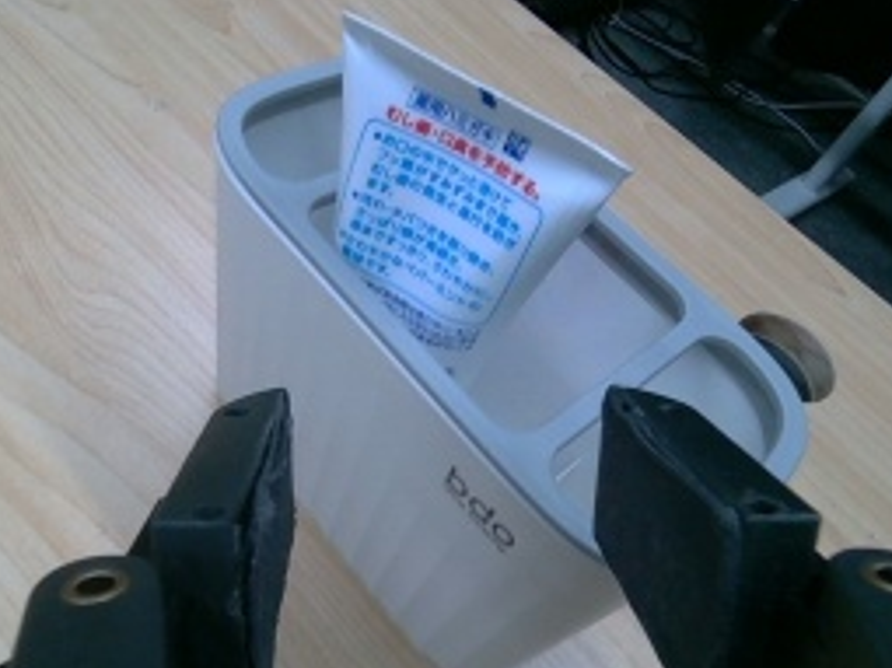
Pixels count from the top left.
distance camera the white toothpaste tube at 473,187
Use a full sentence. The white toothpaste tube at 473,187 lies at roughly 0.154 meters from the camera.
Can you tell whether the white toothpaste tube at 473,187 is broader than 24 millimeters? yes
